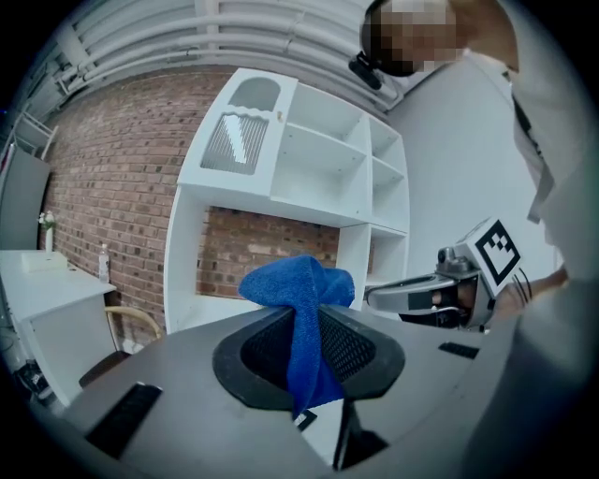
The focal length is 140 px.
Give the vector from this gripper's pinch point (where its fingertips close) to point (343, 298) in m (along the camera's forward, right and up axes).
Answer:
(0.010, 0.029, -0.001)

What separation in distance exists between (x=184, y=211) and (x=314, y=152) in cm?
59.0

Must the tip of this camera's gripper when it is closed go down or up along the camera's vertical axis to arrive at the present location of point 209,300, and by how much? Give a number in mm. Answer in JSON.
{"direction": "down", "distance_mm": 233}

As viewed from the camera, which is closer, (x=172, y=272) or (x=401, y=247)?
(x=172, y=272)

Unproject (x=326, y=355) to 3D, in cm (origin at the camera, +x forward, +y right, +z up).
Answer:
(9.4, 1.9, -9.4)

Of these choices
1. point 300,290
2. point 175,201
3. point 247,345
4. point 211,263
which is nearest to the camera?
point 247,345

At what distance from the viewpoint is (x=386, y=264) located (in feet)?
2.383

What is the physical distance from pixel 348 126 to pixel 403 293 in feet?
3.102

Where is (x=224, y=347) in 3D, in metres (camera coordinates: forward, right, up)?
(0.051, -0.036, -0.050)

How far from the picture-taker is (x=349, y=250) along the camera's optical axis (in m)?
0.655

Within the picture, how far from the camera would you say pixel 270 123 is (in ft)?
1.364

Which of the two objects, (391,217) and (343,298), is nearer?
(343,298)

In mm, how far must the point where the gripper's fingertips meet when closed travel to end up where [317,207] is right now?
405

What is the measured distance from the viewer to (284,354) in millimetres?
91

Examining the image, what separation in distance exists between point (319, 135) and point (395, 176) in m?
0.483

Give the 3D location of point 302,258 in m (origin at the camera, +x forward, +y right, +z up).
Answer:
(0.127, 0.000, -0.018)

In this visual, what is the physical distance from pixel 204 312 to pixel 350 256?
735mm

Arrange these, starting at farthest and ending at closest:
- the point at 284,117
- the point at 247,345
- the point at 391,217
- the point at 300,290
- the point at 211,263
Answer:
1. the point at 391,217
2. the point at 211,263
3. the point at 284,117
4. the point at 300,290
5. the point at 247,345

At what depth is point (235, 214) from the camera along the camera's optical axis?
2.205 ft

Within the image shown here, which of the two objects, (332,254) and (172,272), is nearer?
(172,272)

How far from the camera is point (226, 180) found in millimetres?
372

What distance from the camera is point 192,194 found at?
412mm

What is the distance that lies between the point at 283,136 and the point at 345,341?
0.671 meters

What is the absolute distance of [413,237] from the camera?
35.80 inches

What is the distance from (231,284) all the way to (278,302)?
0.680 metres

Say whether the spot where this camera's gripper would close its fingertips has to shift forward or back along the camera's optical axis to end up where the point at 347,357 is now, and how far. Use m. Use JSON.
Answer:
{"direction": "back", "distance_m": 0.039}

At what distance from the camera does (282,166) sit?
2.213 feet
